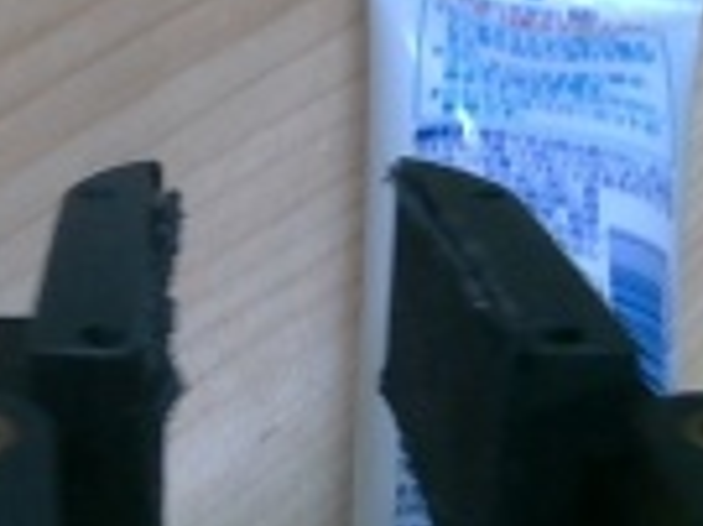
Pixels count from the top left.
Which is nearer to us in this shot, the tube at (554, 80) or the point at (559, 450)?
It's the point at (559, 450).
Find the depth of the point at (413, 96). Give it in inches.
Around 7 in.
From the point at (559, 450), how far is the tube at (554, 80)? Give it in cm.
Just about 12 cm.
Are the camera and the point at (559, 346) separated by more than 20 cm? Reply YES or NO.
NO
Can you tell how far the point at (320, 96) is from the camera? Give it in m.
Approximately 0.20 m.
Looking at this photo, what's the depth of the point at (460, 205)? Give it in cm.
Around 10 cm.
